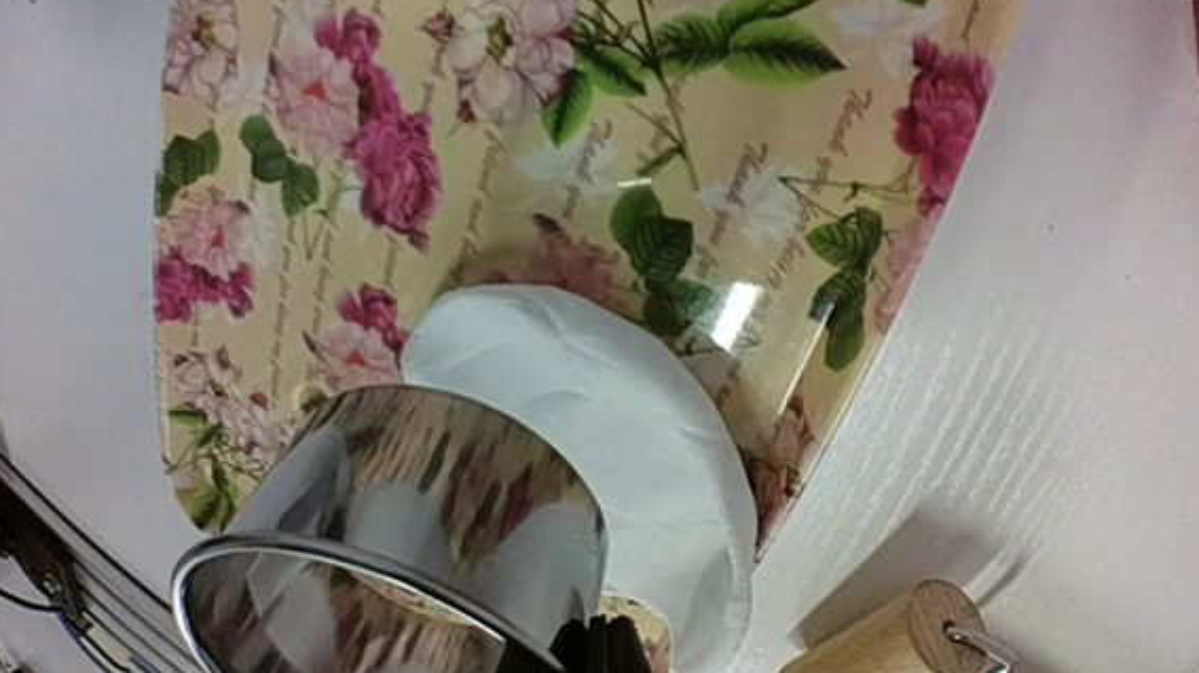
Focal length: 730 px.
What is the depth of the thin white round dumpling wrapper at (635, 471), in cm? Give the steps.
True size: about 10.5 cm
Edge pixels: (470, 290), (750, 596)
Apparent size = sqrt((750 - 470)^2 + (596 - 290)^2) = 415 px
Distance from the camera = focal length * true size / apparent size = 730 * 10.5 / 415 = 18.5 cm
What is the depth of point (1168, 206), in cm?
13.0
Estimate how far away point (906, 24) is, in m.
0.14
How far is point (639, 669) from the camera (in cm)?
7.8
